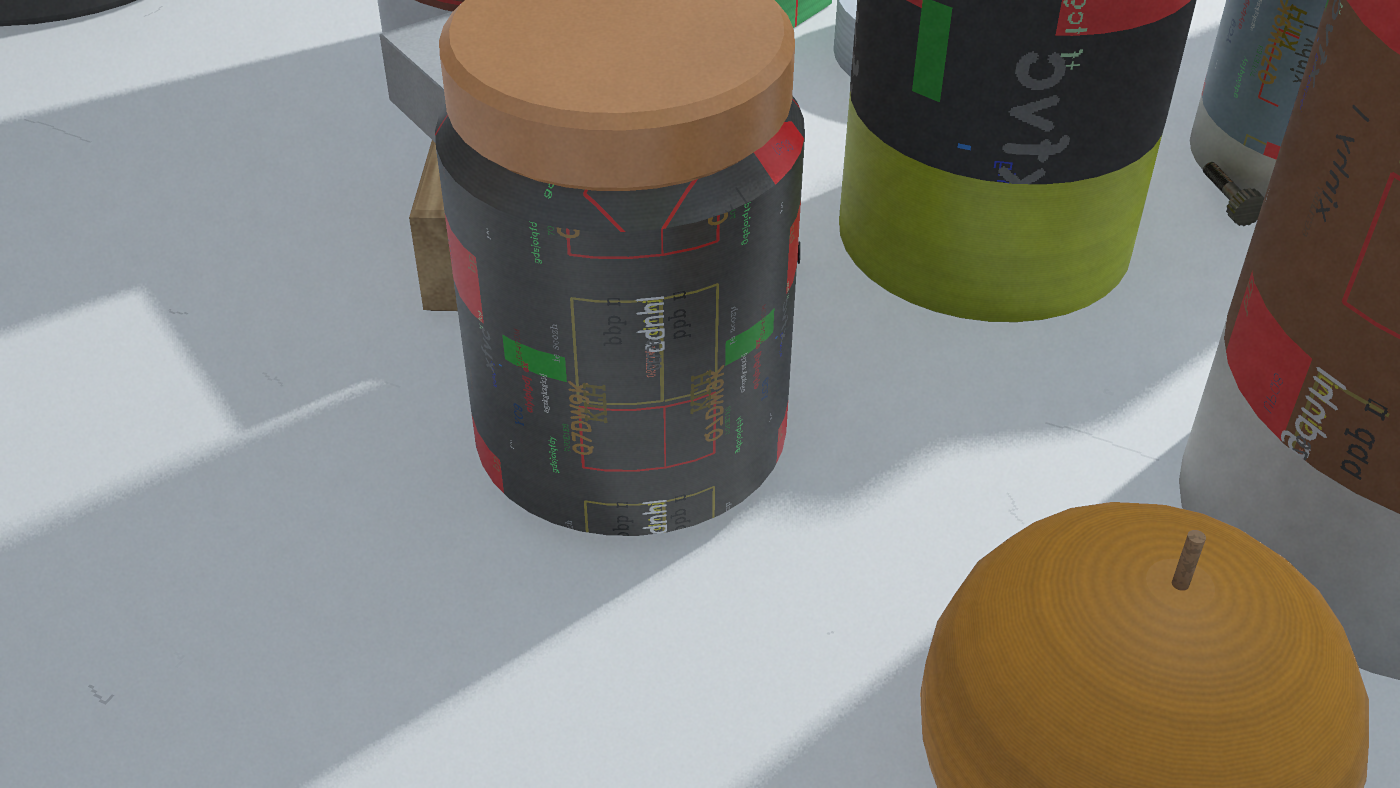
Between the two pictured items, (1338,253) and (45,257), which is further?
(45,257)

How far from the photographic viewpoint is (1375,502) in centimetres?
25.6

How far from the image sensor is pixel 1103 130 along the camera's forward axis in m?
0.322

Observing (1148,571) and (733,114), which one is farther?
(733,114)

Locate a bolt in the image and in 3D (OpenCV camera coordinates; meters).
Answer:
(1238, 198), at (0.140, -0.051, 0.382)

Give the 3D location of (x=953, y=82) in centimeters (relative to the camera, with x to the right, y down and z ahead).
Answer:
(5.5, -6.8, 31.8)

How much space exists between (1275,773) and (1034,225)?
16.3 centimetres

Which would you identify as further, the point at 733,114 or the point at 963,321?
the point at 963,321

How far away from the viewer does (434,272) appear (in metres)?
0.348

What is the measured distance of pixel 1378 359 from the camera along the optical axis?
0.242m

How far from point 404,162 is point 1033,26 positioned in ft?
0.601

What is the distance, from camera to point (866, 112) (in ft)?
1.130

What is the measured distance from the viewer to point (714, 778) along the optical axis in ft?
0.852

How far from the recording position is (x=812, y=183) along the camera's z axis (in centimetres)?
40.0

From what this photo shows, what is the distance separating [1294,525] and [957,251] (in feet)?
0.347

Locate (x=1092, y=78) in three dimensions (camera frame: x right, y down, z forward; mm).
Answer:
(84, -67, 312)

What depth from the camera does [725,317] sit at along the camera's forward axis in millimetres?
264

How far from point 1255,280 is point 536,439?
138 mm
